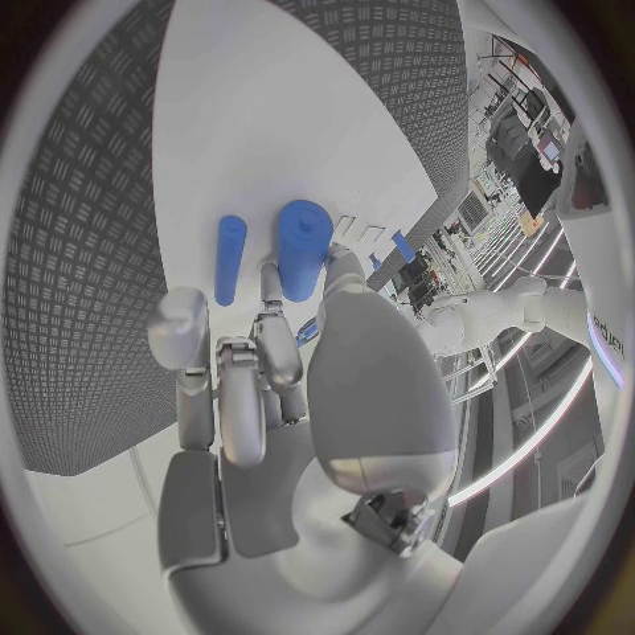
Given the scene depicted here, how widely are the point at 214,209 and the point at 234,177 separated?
0.052ft

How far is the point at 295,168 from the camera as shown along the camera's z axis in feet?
0.270

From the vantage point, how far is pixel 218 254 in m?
0.083

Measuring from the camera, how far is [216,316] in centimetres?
13.8

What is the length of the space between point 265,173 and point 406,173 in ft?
0.496

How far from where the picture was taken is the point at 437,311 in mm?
338

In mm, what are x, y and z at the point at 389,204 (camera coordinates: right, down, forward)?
(87, -100, 172)

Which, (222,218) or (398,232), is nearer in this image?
(222,218)

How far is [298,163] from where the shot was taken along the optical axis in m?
0.081

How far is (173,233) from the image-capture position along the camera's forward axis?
0.066 meters

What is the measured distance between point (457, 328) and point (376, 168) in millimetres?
346

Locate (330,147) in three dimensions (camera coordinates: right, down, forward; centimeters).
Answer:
(1.0, -7.6, 8.2)

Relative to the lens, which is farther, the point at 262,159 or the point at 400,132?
the point at 400,132

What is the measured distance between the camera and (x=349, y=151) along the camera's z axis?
0.299 feet

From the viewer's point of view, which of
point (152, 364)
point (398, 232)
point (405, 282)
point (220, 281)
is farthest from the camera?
point (405, 282)

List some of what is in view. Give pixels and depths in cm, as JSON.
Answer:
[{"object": "slimmer blue peg", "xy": [229, 258], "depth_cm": 8.4}]

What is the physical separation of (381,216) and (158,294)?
0.711 ft

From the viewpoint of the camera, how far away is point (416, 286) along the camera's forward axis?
1.746 meters
